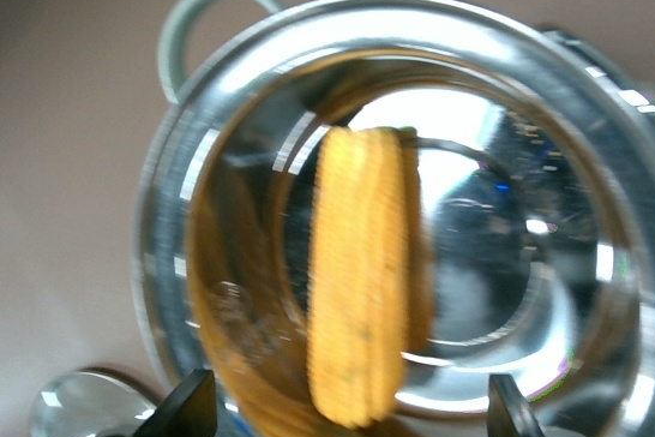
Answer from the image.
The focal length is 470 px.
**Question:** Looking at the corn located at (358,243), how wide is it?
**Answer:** 48 mm

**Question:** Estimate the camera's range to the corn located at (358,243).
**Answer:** 220 mm

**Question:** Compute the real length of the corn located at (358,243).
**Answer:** 147 mm

